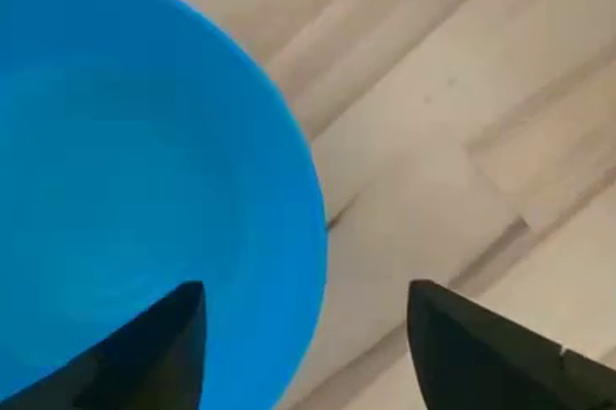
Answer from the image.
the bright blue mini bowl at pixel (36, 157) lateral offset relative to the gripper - left: 7.3 cm
